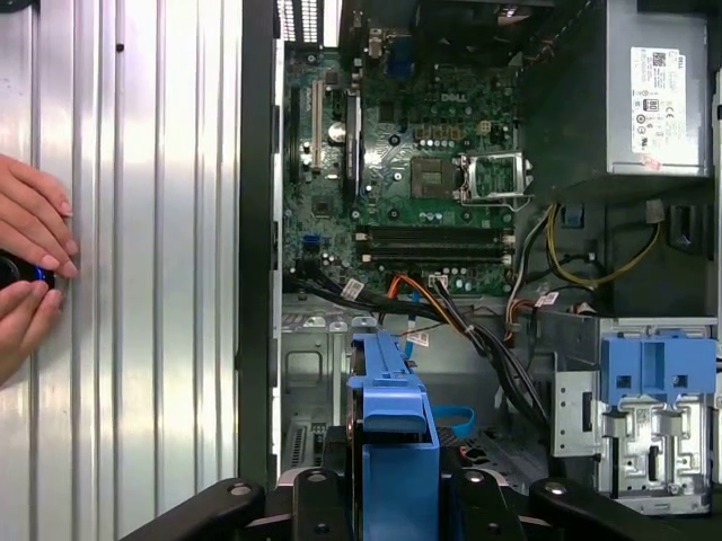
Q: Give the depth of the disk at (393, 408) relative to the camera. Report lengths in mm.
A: 131 millimeters.
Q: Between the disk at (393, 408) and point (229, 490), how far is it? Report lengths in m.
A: 0.049 meters.
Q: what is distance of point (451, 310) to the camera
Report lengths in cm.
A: 40.3 centimeters.
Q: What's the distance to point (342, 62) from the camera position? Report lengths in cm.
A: 44.5 centimeters.
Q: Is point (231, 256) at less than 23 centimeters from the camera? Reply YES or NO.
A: NO.
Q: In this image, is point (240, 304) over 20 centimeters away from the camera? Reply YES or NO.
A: YES.
